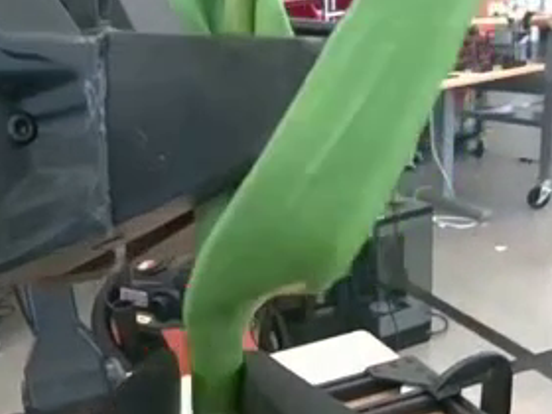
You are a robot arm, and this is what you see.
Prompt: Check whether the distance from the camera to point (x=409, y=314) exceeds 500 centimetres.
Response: Nope.

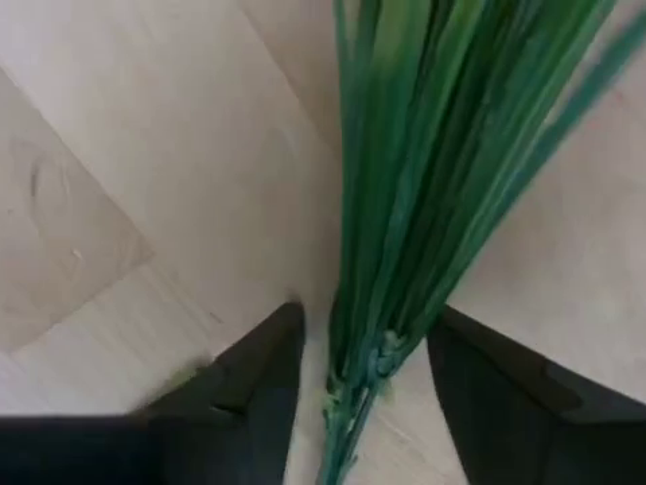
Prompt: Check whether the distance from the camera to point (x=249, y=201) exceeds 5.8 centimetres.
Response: Yep.

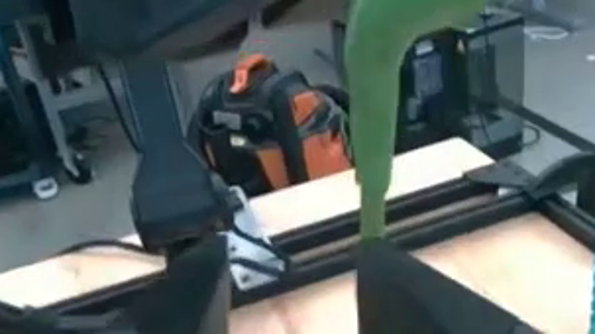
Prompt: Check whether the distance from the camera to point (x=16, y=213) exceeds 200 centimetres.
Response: Yep.

